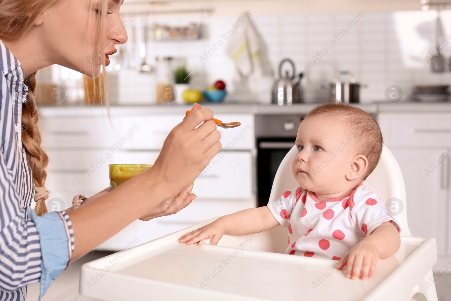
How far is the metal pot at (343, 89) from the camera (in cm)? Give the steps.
Opposite edges: (345, 70), (345, 103)
Physical span: about 19.8 cm
Span in the image = 103 - 70 = 33 px
Focal length: about 390 px
Distance from the camera = focal length * physical span / span in the image = 390 * 19.8 / 33 = 234.0 cm
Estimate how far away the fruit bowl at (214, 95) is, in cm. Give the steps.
Opposite edges: (203, 94), (226, 94)
Physical span: about 16.4 cm
Span in the image = 226 - 203 = 23 px
Distance from the camera = focal length * physical span / span in the image = 390 * 16.4 / 23 = 278.1 cm
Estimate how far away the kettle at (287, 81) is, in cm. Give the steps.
Opposite edges: (287, 58), (287, 104)
Physical span: about 29.9 cm
Span in the image = 104 - 58 = 46 px
Distance from the camera = focal length * physical span / span in the image = 390 * 29.9 / 46 = 253.5 cm
